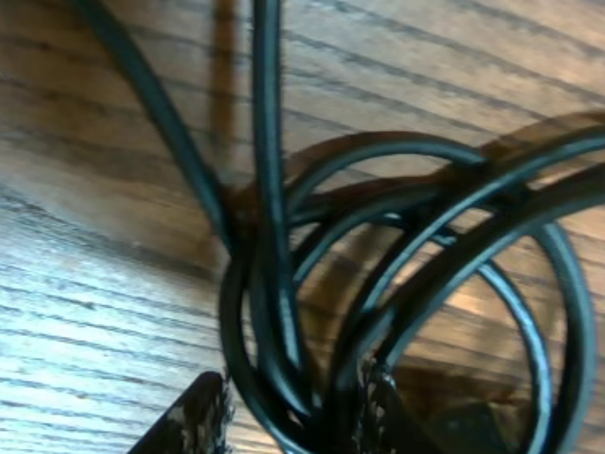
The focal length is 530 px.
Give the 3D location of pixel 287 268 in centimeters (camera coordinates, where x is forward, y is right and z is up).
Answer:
(10.2, -0.3, -0.8)

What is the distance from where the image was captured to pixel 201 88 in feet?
0.294

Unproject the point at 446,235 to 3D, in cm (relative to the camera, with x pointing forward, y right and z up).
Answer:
(11.3, 3.1, -0.2)

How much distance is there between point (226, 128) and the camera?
94mm

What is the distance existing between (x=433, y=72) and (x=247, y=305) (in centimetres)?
6.0

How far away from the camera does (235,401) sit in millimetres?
123

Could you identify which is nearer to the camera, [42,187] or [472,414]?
[42,187]

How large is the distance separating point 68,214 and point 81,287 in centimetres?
1.5

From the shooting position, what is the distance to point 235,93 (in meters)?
0.091

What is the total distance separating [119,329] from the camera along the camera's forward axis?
0.349 ft

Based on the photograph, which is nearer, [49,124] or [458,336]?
[49,124]

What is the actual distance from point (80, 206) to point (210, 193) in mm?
23

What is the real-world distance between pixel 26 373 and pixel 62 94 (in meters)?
0.057

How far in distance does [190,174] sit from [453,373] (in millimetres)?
89

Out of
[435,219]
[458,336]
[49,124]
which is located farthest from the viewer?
[458,336]

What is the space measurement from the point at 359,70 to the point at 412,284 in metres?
0.045

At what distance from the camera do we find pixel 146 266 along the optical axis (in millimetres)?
102

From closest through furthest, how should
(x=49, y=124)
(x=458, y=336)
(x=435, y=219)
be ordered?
1. (x=49, y=124)
2. (x=435, y=219)
3. (x=458, y=336)

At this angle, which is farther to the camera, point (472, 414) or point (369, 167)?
point (472, 414)

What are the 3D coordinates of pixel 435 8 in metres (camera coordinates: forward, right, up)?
(0.094, 0.024, 0.040)

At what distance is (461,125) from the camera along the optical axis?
0.107 meters

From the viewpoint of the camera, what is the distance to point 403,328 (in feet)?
0.358

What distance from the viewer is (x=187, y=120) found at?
91 millimetres
